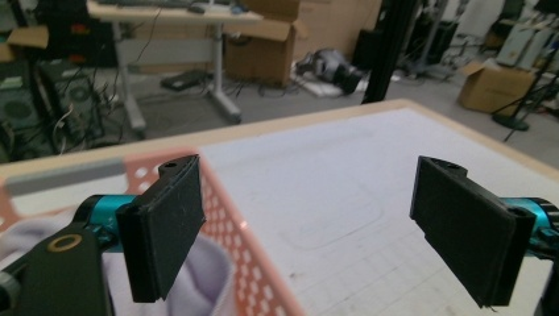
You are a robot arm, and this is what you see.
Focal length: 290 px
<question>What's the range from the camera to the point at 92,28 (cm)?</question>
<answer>It's about 217.8 cm away.</answer>
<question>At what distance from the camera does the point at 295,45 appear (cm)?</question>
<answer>Depth: 279.1 cm.</answer>
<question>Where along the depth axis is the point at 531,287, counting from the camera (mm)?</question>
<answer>Roughly 288 mm.</answer>
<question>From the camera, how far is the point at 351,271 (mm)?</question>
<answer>It's roughly 280 mm from the lens.</answer>
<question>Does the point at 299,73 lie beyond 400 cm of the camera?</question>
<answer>No</answer>
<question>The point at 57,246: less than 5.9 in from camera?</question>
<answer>Yes</answer>
